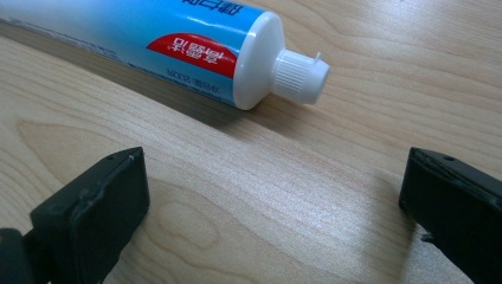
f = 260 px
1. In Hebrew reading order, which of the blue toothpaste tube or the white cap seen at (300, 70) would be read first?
the white cap
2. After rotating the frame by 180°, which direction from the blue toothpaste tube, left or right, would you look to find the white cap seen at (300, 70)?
left
